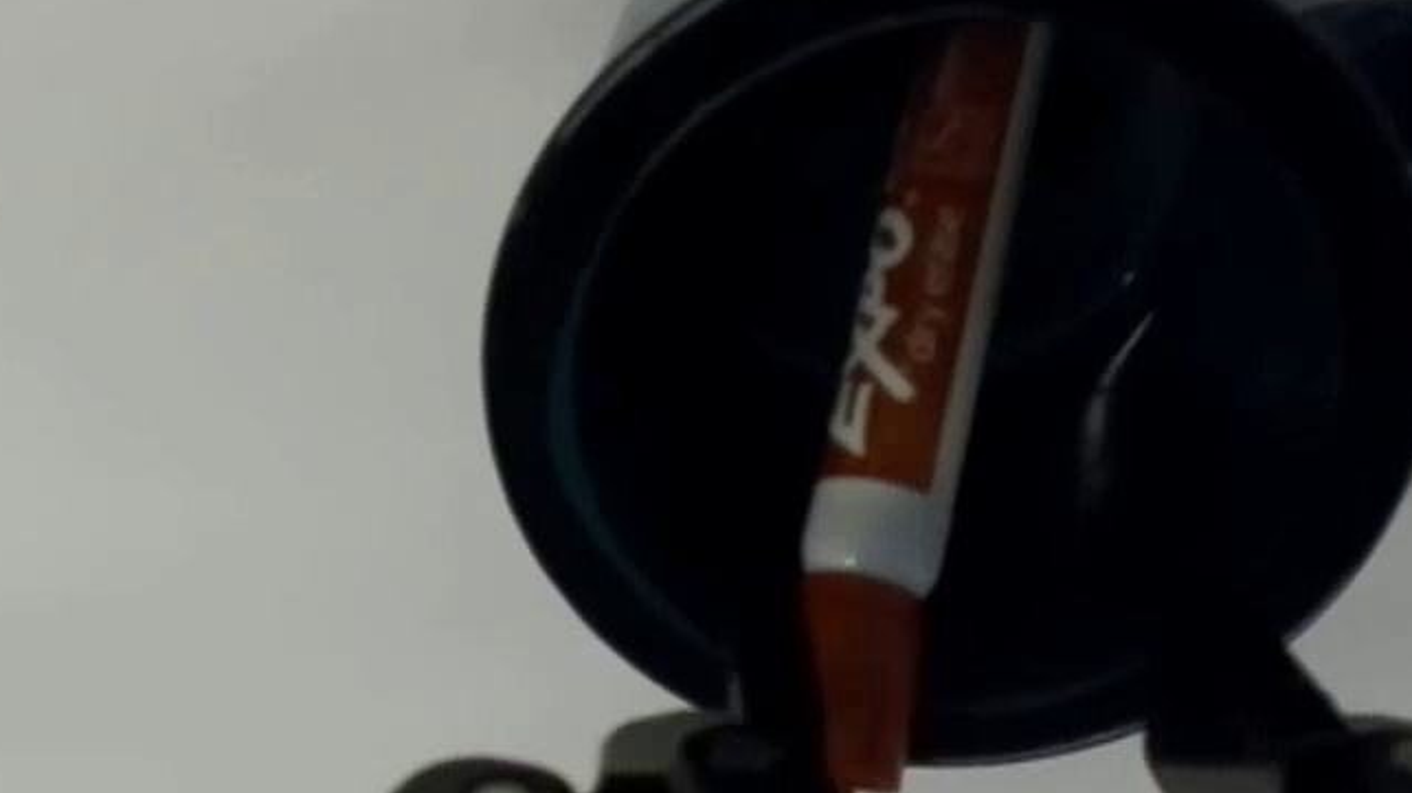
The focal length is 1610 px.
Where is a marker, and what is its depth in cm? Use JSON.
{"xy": [912, 321], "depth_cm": 19.7}
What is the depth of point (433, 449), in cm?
29.5
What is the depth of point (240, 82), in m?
0.259
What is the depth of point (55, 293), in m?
0.283
